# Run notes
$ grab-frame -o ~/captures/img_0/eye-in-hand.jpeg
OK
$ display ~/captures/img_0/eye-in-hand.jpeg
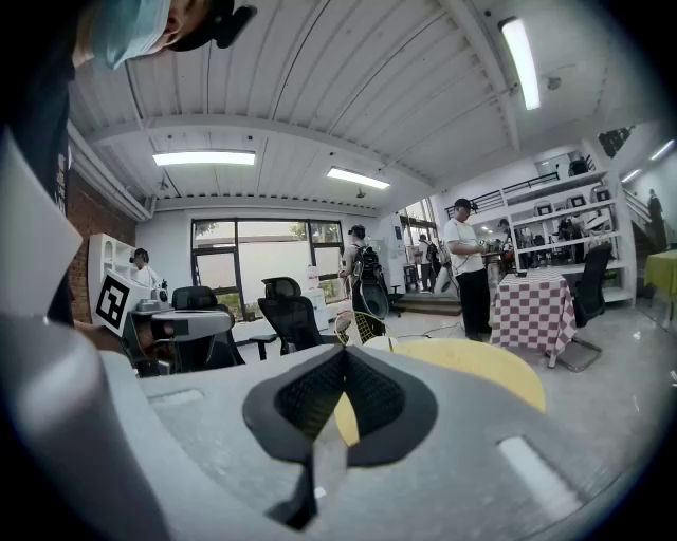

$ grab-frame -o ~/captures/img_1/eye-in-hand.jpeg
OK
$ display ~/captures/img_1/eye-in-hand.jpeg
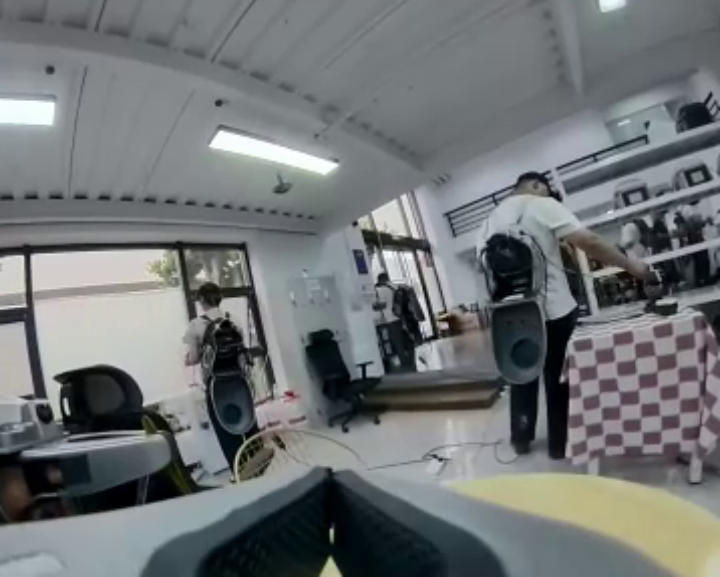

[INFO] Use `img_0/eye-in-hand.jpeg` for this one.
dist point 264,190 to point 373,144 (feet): 7.6
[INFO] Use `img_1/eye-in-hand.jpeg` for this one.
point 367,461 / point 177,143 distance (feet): 10.6
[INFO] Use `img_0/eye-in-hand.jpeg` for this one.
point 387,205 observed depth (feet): 15.0
